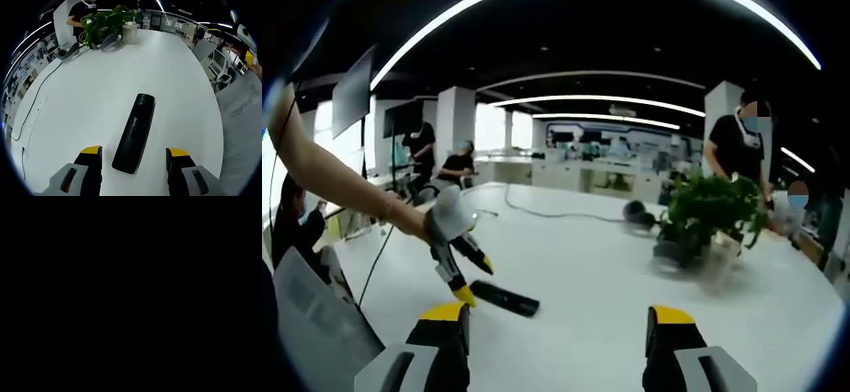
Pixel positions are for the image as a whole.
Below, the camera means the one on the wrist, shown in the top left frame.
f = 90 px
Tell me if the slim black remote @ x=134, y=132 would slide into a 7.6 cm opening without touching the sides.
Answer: Yes.
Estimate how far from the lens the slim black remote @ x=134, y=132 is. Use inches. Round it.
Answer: 5
